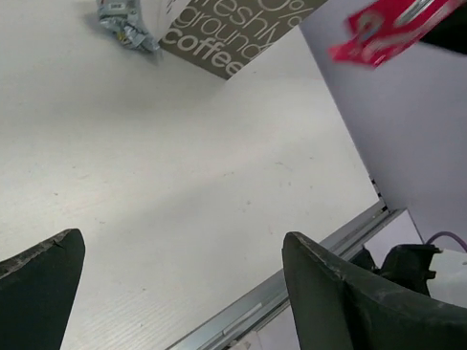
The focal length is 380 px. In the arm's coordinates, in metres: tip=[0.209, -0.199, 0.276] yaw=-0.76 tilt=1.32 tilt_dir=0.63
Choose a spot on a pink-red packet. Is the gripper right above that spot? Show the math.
Pink-red packet: pixel (389, 25)
Going straight down, the gripper lands at: (31, 299)
Gap right in the image ≈ 0.107 m
Gap up in the image ≈ 0.132 m
Image right, in the arm's axes = (cos(yaw), sin(yaw)) = (cos(-0.76), sin(-0.76)) = (0.725, -0.689)
Image up, in the arm's axes = (-sin(yaw), cos(yaw)) = (0.689, 0.725)
Move = gap right * image right + gap up * image up = 0.107 * (0.725, -0.689) + 0.132 * (0.689, 0.725) = (0.169, 0.022) m
Target = tip + move = (0.209, -0.199) + (0.169, 0.022) = (0.378, -0.177) m
Distance to move = sqrt(0.169^2 + 0.022^2) = 0.170 m
Lined up (within 0.02 m)? 0.170 >= 0.02, so no
